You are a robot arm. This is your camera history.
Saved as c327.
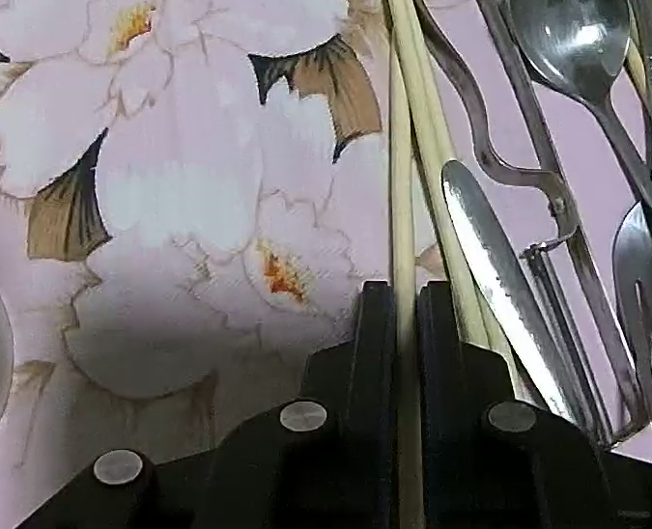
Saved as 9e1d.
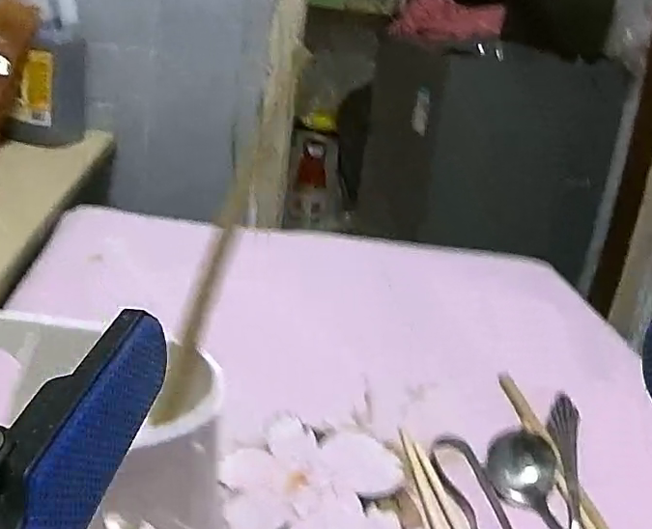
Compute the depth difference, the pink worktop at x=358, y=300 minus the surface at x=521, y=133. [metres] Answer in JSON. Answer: {"result_m": -0.789}
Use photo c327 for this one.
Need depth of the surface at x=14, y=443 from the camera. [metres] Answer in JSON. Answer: {"result_m": 0.110}
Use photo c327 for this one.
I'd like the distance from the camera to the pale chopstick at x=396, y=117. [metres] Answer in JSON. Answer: {"result_m": 0.145}
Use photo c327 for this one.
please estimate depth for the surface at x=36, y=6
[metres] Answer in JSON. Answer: {"result_m": 0.137}
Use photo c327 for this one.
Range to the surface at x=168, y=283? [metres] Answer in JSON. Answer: {"result_m": 0.122}
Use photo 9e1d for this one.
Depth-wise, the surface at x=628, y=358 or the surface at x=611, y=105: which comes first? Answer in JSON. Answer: {"result": "surface at x=628, y=358"}
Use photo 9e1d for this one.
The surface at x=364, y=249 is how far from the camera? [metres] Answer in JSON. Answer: {"result_m": 0.544}
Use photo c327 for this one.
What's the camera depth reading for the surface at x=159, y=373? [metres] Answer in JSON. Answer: {"result_m": 0.116}
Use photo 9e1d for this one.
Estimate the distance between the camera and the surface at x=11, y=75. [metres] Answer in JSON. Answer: {"result_m": 0.629}
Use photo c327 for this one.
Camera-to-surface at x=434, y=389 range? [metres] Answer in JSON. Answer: {"result_m": 0.093}
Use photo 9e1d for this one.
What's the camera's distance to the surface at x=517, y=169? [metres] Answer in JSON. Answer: {"result_m": 1.294}
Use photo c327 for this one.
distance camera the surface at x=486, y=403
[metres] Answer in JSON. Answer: {"result_m": 0.090}
